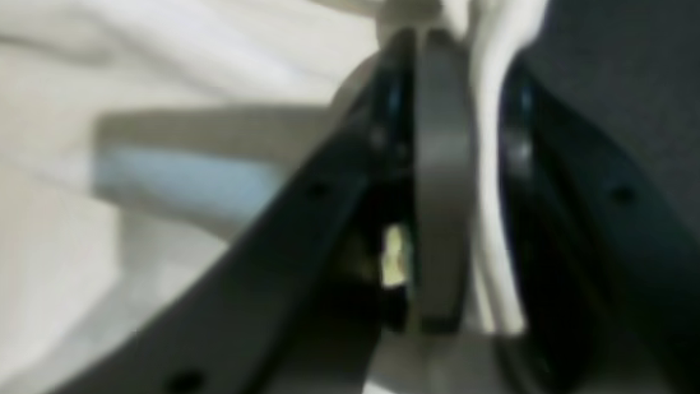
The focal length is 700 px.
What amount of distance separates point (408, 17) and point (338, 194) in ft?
0.21

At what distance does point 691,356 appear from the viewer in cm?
5.7

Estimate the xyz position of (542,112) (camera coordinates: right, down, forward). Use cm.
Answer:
(2.8, -1.2, 9.6)

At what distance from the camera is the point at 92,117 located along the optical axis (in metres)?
0.14

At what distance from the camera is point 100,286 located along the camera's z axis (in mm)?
155

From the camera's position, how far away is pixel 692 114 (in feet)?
0.58

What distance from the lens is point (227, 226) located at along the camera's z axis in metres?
0.15

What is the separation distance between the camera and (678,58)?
17.3 centimetres

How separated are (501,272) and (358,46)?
0.07 meters

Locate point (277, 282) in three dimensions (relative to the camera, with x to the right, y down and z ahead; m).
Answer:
(-0.007, 0.008, 0.073)

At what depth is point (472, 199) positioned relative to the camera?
3.60 inches

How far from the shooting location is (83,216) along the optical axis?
15.1 centimetres

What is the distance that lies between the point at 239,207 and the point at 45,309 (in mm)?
47

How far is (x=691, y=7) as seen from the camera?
17.0 cm

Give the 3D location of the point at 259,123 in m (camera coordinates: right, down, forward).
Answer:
(-0.017, -0.015, 0.145)

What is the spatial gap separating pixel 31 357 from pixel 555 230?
0.12m

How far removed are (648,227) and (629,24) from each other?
114mm

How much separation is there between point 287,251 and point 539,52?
0.11 meters
